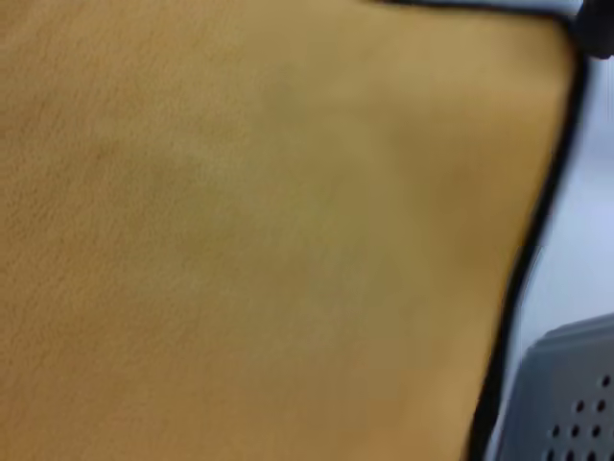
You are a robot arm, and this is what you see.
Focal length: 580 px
Please report the distance between the lens and the surface at <521, 331>. I need it in centimeters. Reply in plain English.
Estimated at 31.4 centimetres.
depth of the surface at <572, 365>
I need it in centimeters. Reply in plain English.
Maybe 26.9 centimetres.
What is the direct line distance between the surface at <521, 331> and the surface at <545, 318>, in centimeters? Reply in plain English.
Looks like 1.6 centimetres.
